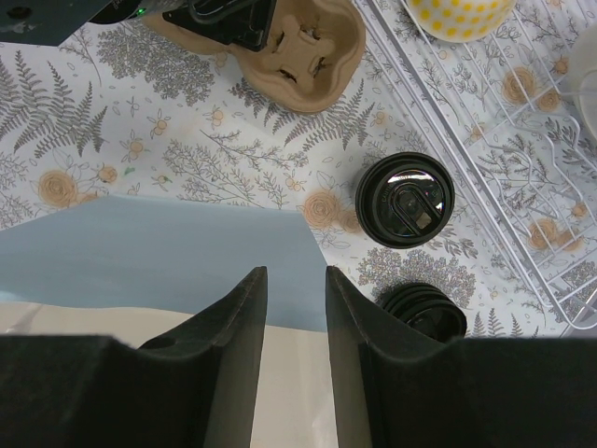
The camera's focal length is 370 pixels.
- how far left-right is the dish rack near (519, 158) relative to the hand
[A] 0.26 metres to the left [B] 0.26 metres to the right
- B
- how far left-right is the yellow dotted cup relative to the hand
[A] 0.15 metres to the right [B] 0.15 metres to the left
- A
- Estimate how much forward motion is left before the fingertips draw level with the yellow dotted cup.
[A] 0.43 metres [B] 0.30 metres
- B
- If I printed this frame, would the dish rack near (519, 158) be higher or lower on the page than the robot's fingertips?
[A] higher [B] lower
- A
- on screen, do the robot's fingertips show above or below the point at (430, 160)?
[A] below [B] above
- A
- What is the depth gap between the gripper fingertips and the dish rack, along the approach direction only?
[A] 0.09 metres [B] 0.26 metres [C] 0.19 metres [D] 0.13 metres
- B
